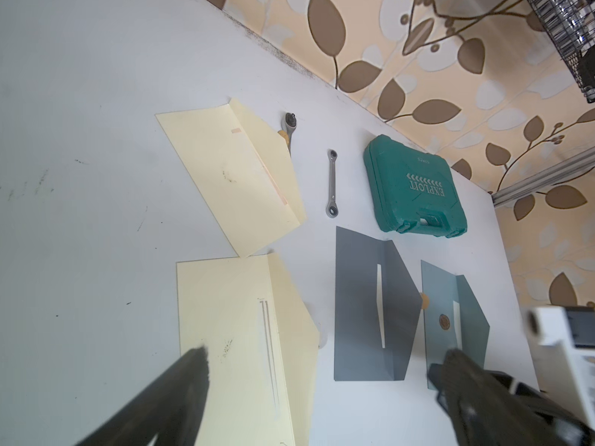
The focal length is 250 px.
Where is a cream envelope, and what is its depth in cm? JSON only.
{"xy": [233, 152], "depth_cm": 38.8}
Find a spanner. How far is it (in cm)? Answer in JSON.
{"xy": [333, 210], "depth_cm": 45.1}
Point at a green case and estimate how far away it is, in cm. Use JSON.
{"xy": [415, 200], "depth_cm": 50.6}
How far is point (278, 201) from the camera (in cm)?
39.8
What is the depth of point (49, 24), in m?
0.32
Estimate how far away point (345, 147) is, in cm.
53.6
